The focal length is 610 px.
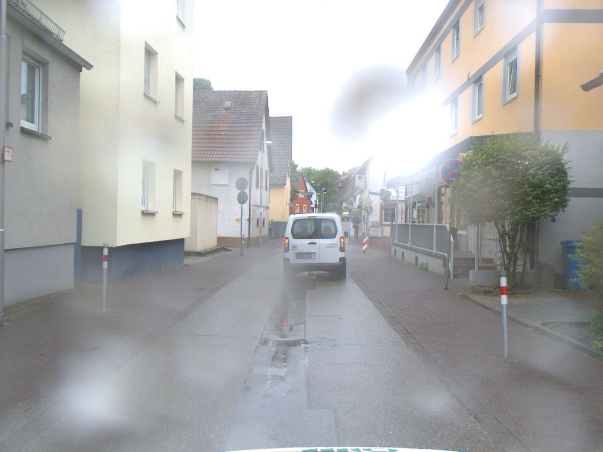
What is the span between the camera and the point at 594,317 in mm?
7107

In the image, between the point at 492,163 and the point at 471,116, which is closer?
the point at 492,163

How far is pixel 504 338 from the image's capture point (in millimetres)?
8125

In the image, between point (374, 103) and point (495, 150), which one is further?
point (374, 103)

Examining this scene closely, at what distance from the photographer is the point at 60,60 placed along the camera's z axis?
11.4 metres

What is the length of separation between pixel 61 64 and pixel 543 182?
9.48 meters

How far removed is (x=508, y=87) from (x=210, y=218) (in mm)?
16757

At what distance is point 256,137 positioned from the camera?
3888cm

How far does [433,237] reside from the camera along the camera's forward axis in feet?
64.5

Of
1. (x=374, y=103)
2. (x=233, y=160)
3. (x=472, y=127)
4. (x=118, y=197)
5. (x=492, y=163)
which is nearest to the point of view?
(x=492, y=163)

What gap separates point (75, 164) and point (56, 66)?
1.94 meters

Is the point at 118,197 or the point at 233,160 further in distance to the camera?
the point at 233,160

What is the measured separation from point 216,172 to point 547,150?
91.4 ft

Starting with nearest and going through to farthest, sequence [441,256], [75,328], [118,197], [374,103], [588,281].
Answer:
1. [588,281]
2. [75,328]
3. [118,197]
4. [441,256]
5. [374,103]

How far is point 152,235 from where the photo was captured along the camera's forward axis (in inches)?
632

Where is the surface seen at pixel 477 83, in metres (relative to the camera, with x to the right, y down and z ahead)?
(5.84, -4.52, 20.00)

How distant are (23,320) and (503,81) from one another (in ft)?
44.8

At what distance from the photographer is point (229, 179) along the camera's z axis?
38.2m

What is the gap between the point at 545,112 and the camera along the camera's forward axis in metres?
13.6

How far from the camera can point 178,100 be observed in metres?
19.3

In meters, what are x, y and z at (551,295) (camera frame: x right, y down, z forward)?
(5.16, 1.38, 12.45)

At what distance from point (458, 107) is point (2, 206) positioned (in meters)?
17.4

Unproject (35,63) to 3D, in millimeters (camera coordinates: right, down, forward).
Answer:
(-4628, -2709, 10725)
